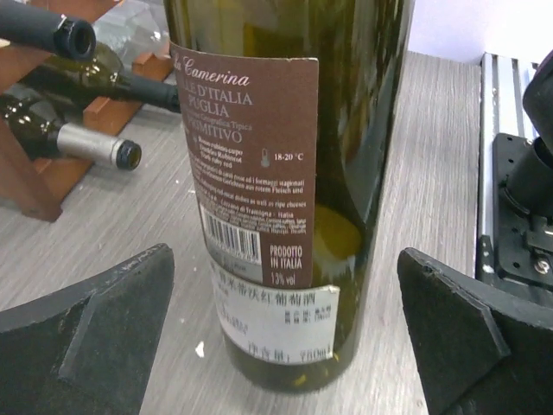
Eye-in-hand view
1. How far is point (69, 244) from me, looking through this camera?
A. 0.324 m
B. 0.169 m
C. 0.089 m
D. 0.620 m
A
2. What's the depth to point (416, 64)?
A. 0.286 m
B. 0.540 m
B
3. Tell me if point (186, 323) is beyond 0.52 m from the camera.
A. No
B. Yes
A
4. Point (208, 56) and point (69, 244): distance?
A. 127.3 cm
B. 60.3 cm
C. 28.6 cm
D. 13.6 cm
C
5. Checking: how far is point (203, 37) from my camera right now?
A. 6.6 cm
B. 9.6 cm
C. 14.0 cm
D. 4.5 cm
B
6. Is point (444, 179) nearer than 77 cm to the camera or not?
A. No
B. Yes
B
